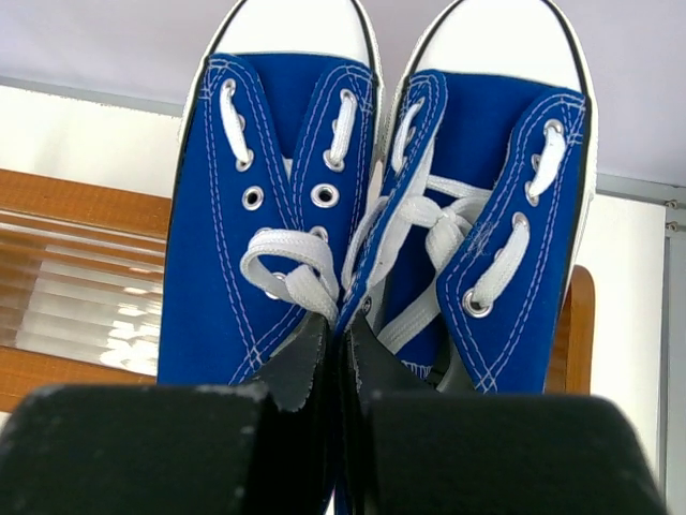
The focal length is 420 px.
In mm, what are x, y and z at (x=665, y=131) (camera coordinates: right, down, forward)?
(334, -131, 433)

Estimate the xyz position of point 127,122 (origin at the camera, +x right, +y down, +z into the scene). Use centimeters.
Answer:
(-27.6, -17.0, 52.8)

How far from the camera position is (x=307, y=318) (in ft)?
0.410

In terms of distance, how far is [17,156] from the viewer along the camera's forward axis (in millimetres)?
520

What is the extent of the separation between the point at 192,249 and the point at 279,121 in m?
0.059

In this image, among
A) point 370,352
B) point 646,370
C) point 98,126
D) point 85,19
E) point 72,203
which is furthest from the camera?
point 98,126

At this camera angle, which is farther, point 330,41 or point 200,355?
point 330,41

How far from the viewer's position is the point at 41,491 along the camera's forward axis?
0.029m

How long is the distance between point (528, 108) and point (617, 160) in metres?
0.438

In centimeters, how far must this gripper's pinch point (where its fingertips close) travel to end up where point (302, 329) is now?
3.7

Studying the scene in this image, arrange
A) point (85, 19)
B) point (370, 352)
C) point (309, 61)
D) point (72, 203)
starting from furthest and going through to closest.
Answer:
1. point (85, 19)
2. point (72, 203)
3. point (309, 61)
4. point (370, 352)

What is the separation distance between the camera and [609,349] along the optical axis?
479 mm

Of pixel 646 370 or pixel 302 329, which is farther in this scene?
pixel 646 370

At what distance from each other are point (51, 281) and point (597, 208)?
2.199ft

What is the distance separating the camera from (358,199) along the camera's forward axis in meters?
0.155

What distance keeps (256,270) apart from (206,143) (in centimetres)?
6.1

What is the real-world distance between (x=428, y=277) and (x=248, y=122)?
0.089 m

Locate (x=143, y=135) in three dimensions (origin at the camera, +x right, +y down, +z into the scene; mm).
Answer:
(-254, -153, 525)

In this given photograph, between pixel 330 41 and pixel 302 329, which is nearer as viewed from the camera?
pixel 302 329

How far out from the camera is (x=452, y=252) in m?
0.139

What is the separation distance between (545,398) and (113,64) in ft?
1.902

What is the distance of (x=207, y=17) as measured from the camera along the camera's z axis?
0.392 meters

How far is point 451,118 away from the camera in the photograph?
0.517 ft

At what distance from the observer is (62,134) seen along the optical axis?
524 millimetres

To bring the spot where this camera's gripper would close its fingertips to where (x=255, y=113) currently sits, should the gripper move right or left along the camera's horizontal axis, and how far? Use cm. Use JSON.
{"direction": "left", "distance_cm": 3.1}

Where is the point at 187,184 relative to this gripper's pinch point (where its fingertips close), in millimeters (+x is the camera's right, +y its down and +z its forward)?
(-58, -46, 11)

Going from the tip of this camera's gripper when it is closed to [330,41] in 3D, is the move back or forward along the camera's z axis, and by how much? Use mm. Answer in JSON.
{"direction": "forward", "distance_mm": 25}
